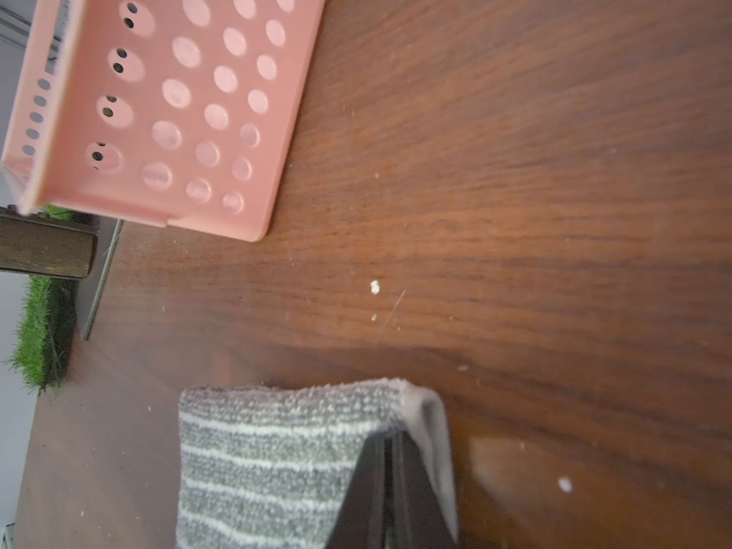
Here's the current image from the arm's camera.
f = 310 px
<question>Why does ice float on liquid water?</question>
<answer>Ice is less dense than liquid water because water expands as it freezes.</answer>
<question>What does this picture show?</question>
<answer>A pink basket with round holes and a folded grey-and-white striped cloth sit on a brown wood-grain surface, with a dark gripper at the bottom edge and some green grass-like material at the left.</answer>
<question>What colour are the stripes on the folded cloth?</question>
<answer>White</answer>
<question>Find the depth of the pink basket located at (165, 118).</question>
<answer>Depth: 12.1 centimetres.</answer>
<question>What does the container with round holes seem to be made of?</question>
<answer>Plastic</answer>
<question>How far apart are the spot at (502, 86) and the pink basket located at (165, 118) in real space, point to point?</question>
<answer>12.4 centimetres or so.</answer>
